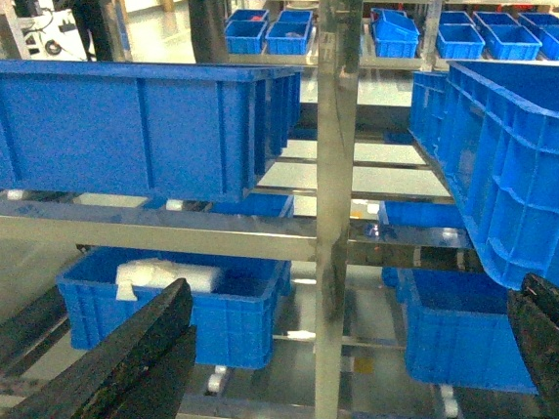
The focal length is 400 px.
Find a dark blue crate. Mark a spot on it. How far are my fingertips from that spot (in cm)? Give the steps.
Where the fingertips would meet: at (357, 284), depth ≈ 10.0 cm
Dark blue crate: at (109, 141), depth ≈ 50.6 cm
Forward = object depth − fingertip depth = 50.6 − 10.0 = 40.6 cm
Right of the fingertips ≈ -28.5 cm
Down from the fingertips ≈ -9.3 cm
Distance = √(forward² + right² + down²) = √(40.6² + (-28.5)² + (-9.3)²) = 50.5 cm
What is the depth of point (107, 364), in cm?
6.8
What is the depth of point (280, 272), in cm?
81.6
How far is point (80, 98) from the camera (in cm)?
48.6
